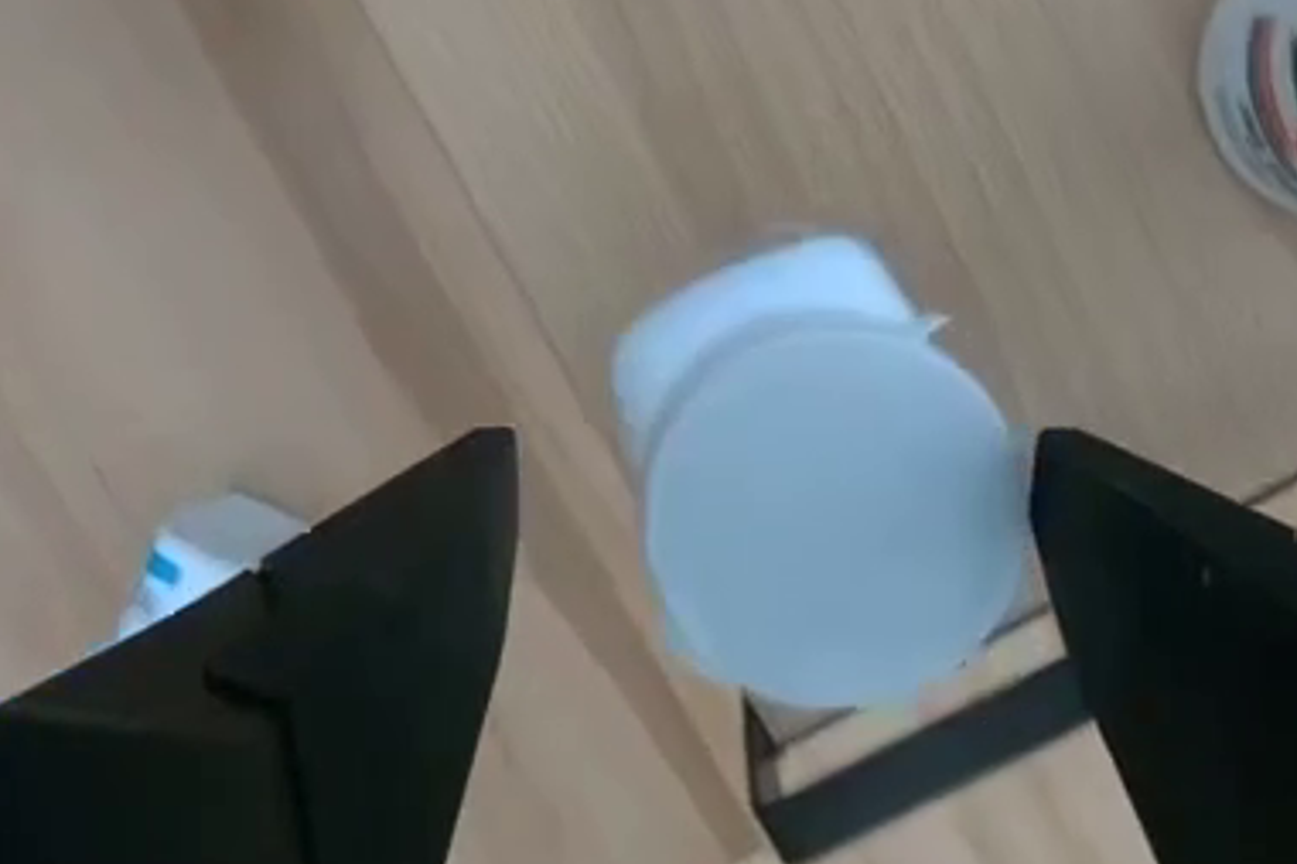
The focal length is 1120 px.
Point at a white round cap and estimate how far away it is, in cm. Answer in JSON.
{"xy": [834, 462], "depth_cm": 11.1}
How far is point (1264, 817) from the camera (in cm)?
7.2
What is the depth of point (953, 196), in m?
0.190
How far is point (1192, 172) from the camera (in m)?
0.189
